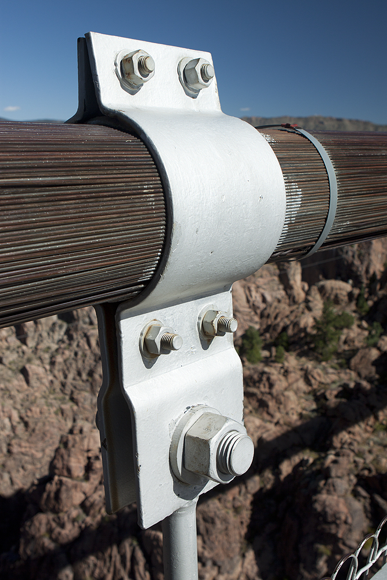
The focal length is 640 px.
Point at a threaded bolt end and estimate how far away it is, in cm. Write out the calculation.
Location: (235, 453)
Edge pixels: (229, 474), (240, 432)
Span in pixels = sqrt((240 - 229)**2 + (474 - 432)**2) = 43 px
Real span ~ 6.8 cm
Distance = focal length * real span / span in pixels = 640 * 6.8 / 43 = 101.2 cm
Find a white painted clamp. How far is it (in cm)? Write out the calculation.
Location: (188, 269)
Edge pixels: (157, 519), (199, 53)
Span in pixels = sqrt((199 - 157)**2 + (519 - 53)**2) = 468 px
Real span ~ 70.9 cm
Distance = focal length * real span / span in pixels = 640 * 70.9 / 468 = 97.0 cm
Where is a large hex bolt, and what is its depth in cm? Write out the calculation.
Location: (217, 448)
Edge pixels: (185, 433), (250, 463)
Span in pixels = sqrt((250 - 185)**2 + (463 - 433)**2) = 72 px
Real span ~ 11.3 cm
Distance = focal length * real span / span in pixels = 640 * 11.3 / 72 = 100.4 cm
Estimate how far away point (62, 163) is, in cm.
77.0
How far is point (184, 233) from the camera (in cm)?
84.9
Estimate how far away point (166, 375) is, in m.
1.020
